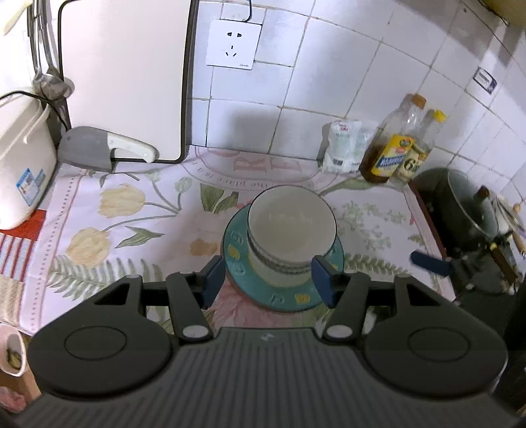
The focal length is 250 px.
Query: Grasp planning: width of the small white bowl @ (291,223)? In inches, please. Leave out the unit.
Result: 4.4
